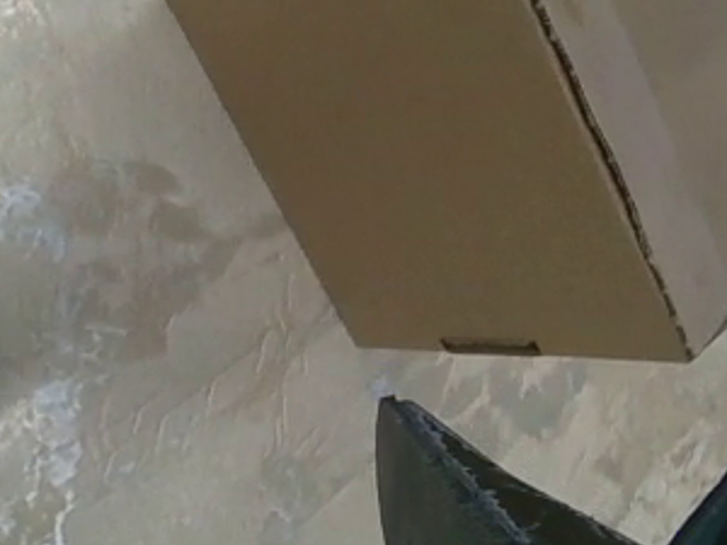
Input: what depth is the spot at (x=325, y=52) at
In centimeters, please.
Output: 20.7 cm.
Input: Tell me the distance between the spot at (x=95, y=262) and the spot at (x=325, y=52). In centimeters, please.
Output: 7.2 cm.
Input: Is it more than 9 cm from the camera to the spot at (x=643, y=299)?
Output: Yes.
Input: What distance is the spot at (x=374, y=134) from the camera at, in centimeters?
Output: 21.2 cm.
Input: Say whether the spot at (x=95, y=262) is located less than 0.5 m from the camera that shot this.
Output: Yes.
